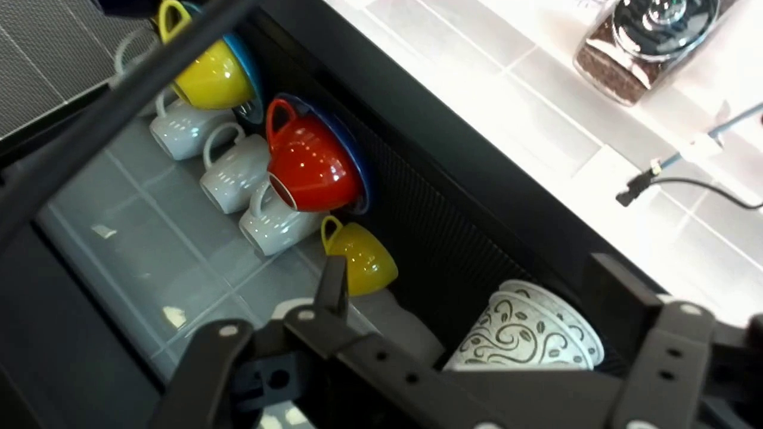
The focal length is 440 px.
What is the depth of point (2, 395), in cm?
38.6
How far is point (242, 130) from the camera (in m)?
0.609
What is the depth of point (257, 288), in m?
0.601
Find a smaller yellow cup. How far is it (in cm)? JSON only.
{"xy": [363, 262], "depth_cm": 51.4}
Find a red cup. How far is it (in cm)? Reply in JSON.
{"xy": [316, 164], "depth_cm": 37.5}
